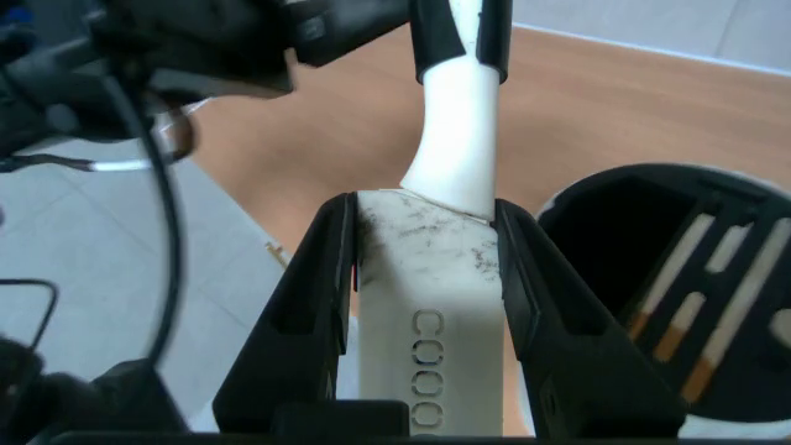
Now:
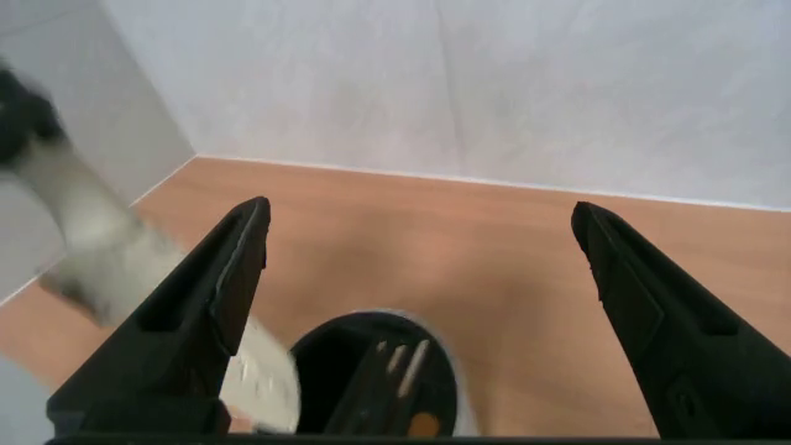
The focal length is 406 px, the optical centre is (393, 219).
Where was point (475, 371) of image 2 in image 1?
hidden
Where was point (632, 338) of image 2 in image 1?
on the gripper
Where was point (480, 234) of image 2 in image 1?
[738, 128]
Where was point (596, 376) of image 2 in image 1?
out of view
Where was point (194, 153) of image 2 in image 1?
out of view
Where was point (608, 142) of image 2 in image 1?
out of view
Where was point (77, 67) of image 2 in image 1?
out of view
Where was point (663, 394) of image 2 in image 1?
on the gripper
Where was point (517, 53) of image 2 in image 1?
out of view
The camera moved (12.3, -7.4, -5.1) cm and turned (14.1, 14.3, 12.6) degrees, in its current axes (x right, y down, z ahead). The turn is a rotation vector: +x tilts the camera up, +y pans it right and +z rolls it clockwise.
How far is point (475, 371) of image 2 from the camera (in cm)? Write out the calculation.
Match in image 1: hidden, so can't triangulate
Depth ≈ 46.8 cm
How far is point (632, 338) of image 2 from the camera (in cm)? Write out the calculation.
Match in image 1: it moves with the camera, so can't triangulate
Depth ≈ 9.2 cm
